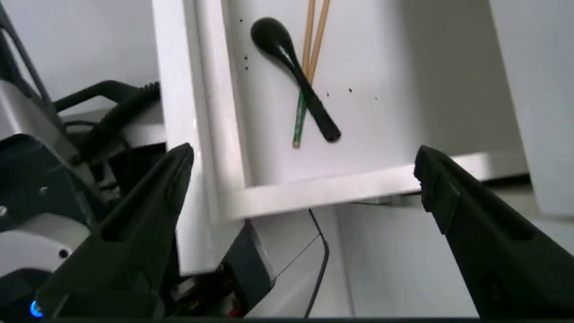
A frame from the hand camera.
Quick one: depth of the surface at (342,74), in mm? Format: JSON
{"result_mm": 339}
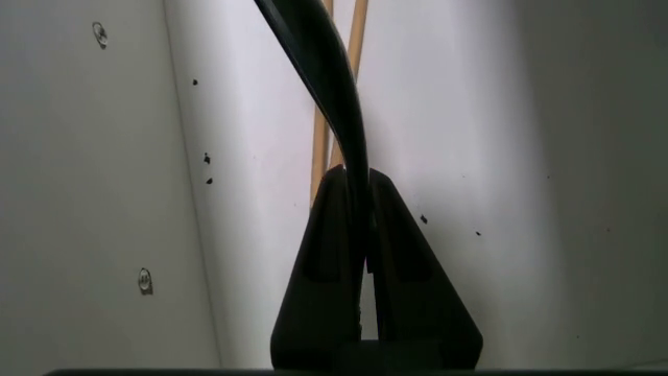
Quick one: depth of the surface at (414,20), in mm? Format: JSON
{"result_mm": 188}
